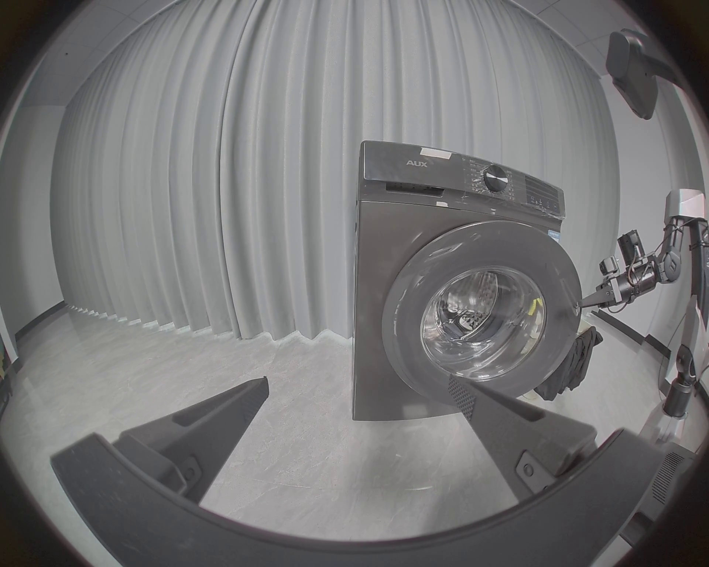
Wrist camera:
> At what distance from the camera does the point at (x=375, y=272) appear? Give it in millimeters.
about 421 mm
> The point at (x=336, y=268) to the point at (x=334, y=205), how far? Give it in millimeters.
about 308 mm
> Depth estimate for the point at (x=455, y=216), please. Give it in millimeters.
about 373 mm
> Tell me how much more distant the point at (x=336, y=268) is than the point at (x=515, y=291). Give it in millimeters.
about 515 mm
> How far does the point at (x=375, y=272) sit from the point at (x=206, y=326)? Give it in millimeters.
about 1231 mm
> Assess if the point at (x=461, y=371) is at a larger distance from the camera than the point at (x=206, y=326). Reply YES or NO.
NO
